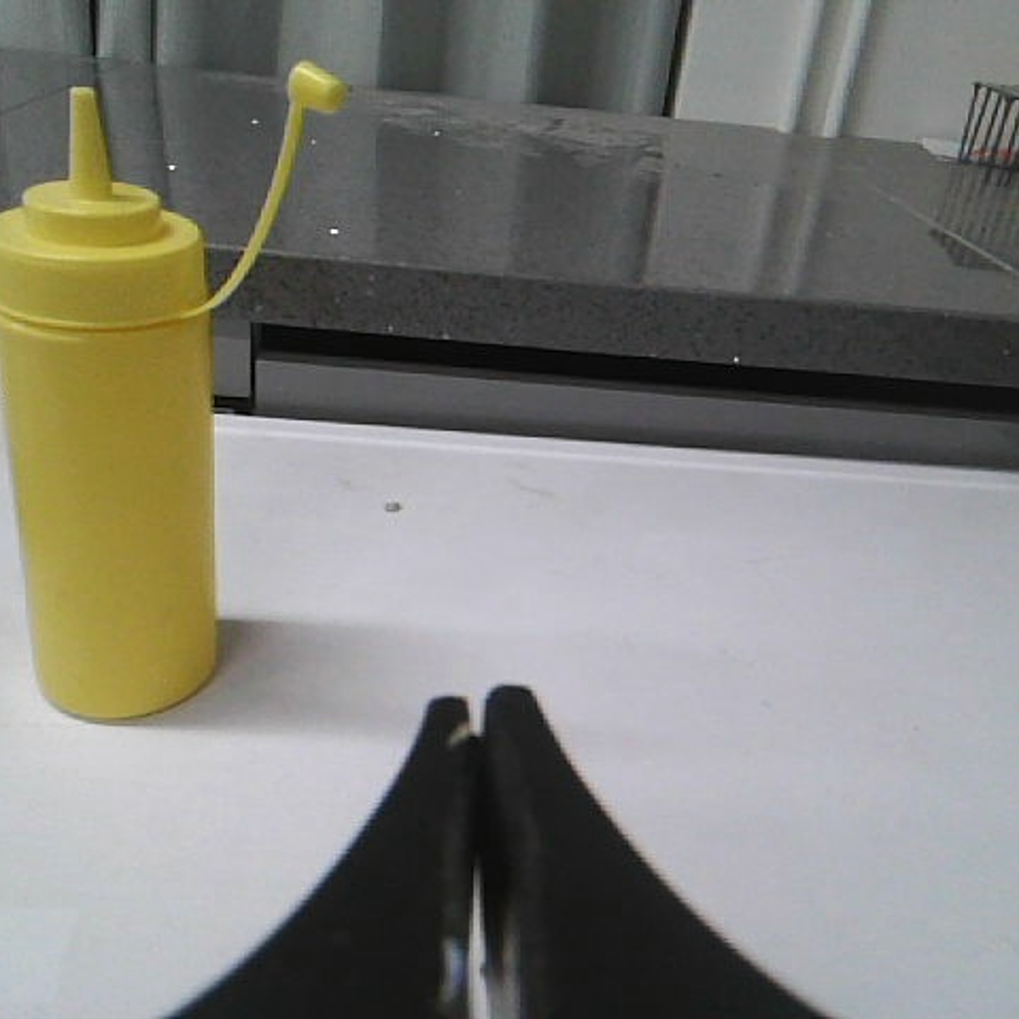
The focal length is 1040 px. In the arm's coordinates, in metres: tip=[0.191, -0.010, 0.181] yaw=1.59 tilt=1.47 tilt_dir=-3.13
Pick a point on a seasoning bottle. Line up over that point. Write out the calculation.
Seasoning bottle: pixel (107, 455)
Going straight down, the gripper lands at: (506, 772)
Error right in the picture ~ -0.109 m
Error up in the picture ~ 0.192 m
Picture right, in the arm's axes = (cos(yaw), sin(yaw)) = (cos(1.59), sin(1.59)) = (-0.019, 1.000)
Picture up, in the arm's axes = (-sin(yaw), cos(yaw)) = (-1.000, -0.019)
Move = error right * picture right + error up * picture up = -0.109 * (-0.019, 1.000) + 0.192 * (-1.000, -0.019) = (-0.190, -0.113) m
Goal = tip + move = (0.191, -0.010) + (-0.190, -0.113) = (0.001, -0.123) m
Distance to move = sqrt((-0.190)**2 + (-0.113)**2) = 0.221 m
Already lined up (within 0.02 m)? 0.221 >= 0.02, so no
